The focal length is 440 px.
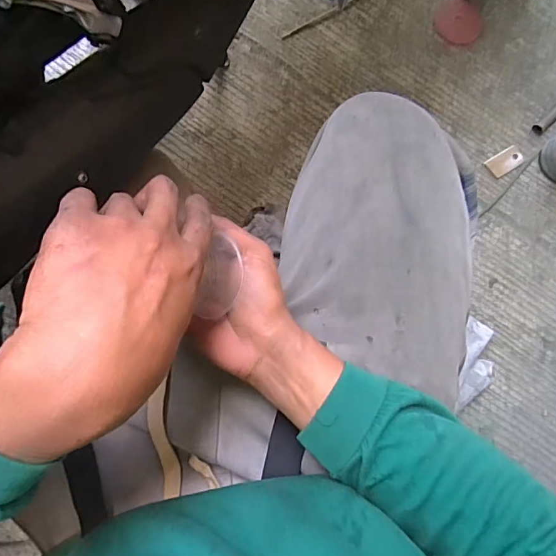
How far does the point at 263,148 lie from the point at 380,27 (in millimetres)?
337

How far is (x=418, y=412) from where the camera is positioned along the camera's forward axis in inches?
13.06

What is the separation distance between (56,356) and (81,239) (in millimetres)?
59

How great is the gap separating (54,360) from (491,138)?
89.7cm

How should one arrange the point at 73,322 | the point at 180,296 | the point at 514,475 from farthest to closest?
1. the point at 514,475
2. the point at 180,296
3. the point at 73,322

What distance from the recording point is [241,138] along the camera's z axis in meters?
0.815

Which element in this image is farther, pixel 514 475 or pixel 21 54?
pixel 21 54

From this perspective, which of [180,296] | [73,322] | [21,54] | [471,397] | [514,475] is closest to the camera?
[73,322]

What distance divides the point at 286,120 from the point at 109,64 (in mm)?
426

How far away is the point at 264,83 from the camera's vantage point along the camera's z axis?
2.702 ft

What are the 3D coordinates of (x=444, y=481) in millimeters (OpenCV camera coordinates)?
(114, 139, 304)

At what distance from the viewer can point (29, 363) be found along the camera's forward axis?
7.10 inches

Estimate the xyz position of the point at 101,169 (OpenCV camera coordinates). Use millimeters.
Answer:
(-168, -103, 422)

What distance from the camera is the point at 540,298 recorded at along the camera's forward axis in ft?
2.743

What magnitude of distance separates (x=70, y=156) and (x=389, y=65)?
68.0 centimetres

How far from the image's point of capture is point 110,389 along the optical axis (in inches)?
7.60

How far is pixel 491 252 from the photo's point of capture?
0.834 meters

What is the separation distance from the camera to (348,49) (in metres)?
0.849

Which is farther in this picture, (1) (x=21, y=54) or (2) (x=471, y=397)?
(2) (x=471, y=397)

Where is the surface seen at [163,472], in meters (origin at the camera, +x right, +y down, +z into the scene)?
(-0.102, 0.174, 0.396)

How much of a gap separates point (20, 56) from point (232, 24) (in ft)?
0.962

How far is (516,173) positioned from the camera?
0.854 metres

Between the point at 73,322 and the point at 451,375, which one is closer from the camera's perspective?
the point at 73,322
